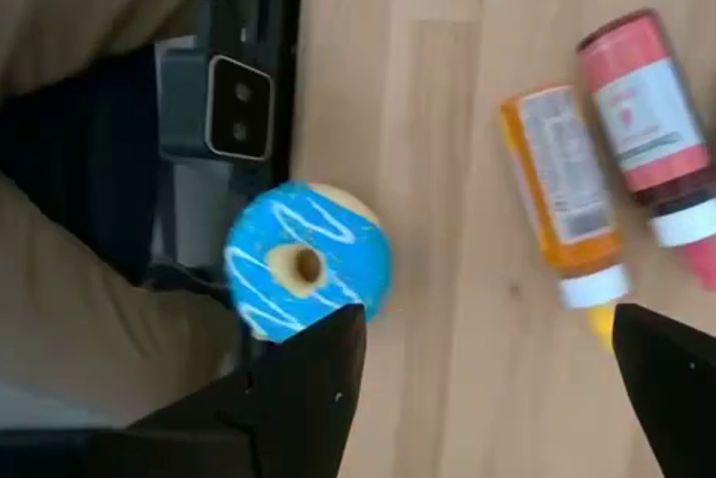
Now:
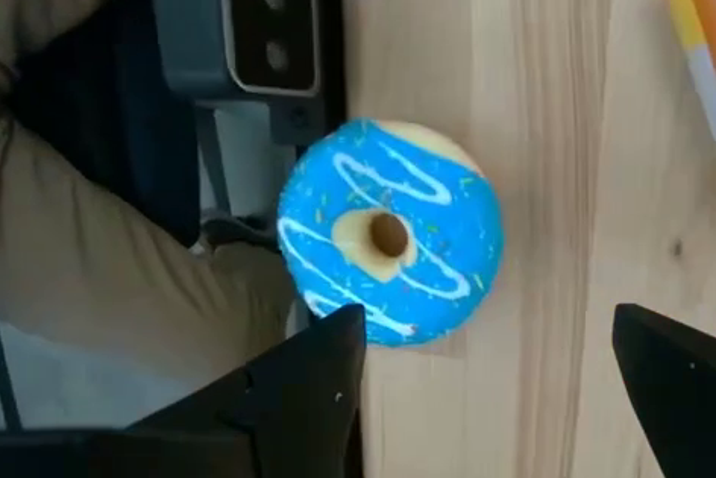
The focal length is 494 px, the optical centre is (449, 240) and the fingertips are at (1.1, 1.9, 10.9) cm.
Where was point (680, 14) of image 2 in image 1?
[504, 132]
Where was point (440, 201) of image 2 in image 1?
[346, 241]
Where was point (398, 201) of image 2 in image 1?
[316, 238]
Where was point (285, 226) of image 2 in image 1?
[231, 253]
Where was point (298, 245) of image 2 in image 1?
[239, 267]
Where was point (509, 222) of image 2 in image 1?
[399, 265]
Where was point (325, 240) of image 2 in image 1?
[260, 265]
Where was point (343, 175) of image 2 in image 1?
[278, 218]
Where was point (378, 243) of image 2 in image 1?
[301, 271]
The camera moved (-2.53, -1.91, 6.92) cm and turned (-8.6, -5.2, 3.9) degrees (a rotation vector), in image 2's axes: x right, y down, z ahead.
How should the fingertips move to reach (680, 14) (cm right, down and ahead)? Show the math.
Match in image 1: (504, 132)
Lens distortion: small
Without the rotation = (504, 132) rotated by (8.6, 5.2, -3.9) degrees = (543, 44)
Parallax in x = 543 - 680 = -137 px
Pixels from centre = 543 - 449 = 94 px
Depth = (focal length × move right - pixels from centre × move ahead) / parallax = (494 × (-2.53) - 94 × 6.92) / (-137) = (-1249.82 - 650.48) / (-137) = -1900.3 / (-137) = 13.9 cm
Right of the camera = (x - centre x) × depth / focal length = (680 - 449) × 13.9 / 494 = 6.5 cm
Down from the camera = (y - centre y) × depth / focal length = (14 - 240) × 13.9 / 494 = -6.4 cm
From the fingertips = (right, down, depth) - fingertips = (6.5, -6.4, 13.9) - (1.1, 1.9, 10.9) = (5.4, -8.3, 3.0) cm
Would the fingertips close on that exact spot? no
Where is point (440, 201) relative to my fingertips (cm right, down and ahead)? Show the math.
Match in image 1: (346, 241)
Lens distortion: small
Without the rotation = (346, 241) rotated by (8.6, 5.2, -3.9) degrees = (389, 172)
Parallax in x = 389 - 440 = -51 px
Pixels from centre = 389 - 449 = -60 px
Depth = (focal length × move right - pixels from centre × move ahead) / parallax = (494 × (-2.53) - (-60) × 6.92) / (-51) = (-1249.82 - (-415.2)) / (-51) = -834.62 / (-51) = 16.4 cm
Right of the camera = (x - centre x) × depth / focal length = (440 - 449) × 16.4 / 494 = -0.3 cm
Down from the camera = (y - centre y) × depth / focal length = (201 - 240) × 16.4 / 494 = -1.3 cm
From the fingertips = (right, down, depth) - fingertips = (-0.3, -1.3, 16.4) - (1.1, 1.9, 10.9) = (-1.4, -3.2, 5.5) cm
Would the fingertips close on that exact spot? no
